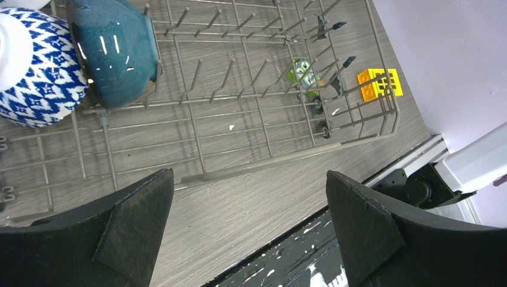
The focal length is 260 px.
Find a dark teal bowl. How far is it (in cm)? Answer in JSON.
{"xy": [111, 29], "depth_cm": 23.2}
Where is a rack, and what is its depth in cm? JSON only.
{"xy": [88, 153], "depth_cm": 31.8}
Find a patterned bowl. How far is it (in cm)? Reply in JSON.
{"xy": [43, 81], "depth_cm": 22.3}
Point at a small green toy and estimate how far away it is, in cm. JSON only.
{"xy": [314, 76], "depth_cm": 49.3}
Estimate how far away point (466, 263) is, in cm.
5.4
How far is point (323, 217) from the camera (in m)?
0.461
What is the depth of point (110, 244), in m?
0.083
